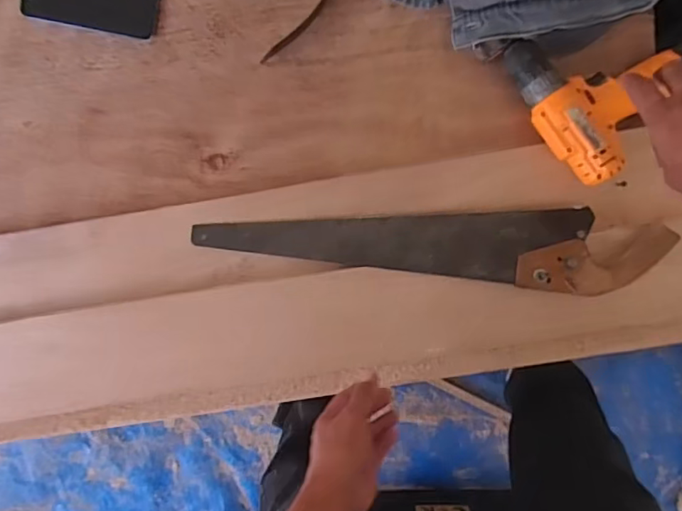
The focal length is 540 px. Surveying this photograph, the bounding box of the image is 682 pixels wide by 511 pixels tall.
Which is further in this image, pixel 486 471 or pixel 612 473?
pixel 486 471

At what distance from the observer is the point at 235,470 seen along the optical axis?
1104 mm

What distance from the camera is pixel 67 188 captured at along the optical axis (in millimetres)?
672

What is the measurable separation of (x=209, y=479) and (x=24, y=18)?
89.1 centimetres

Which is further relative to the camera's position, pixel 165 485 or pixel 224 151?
pixel 165 485

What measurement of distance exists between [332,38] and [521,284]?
0.371 m

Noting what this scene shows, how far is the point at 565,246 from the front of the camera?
2.102 feet

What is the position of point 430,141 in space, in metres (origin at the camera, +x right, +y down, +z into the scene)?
(0.113, -0.143, 0.678)

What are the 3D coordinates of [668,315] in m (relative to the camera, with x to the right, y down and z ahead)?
(0.417, 0.076, 0.691)

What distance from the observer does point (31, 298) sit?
0.674 m

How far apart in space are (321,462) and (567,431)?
1.266 feet

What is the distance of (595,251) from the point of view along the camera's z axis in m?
0.640

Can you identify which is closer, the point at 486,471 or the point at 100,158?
the point at 100,158

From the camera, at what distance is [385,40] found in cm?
64.9

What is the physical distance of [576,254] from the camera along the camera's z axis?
0.635 m

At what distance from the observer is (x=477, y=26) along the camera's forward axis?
1.991ft

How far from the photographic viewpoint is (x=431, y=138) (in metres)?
0.677

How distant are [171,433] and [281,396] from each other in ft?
1.598

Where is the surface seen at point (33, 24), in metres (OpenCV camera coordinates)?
(-0.357, -0.268, 0.618)

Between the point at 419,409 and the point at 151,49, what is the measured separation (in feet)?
2.648

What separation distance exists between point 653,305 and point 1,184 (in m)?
0.829
